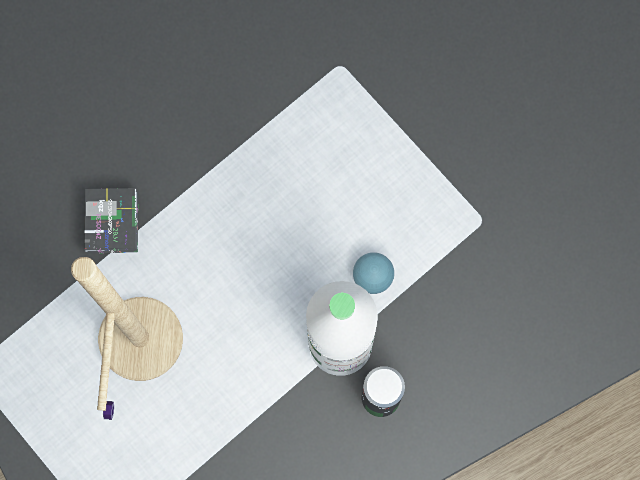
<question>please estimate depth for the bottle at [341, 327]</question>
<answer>5.8ft</answer>
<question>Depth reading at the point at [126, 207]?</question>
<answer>6.8ft</answer>
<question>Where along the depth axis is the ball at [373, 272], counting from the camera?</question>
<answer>6.6ft</answer>
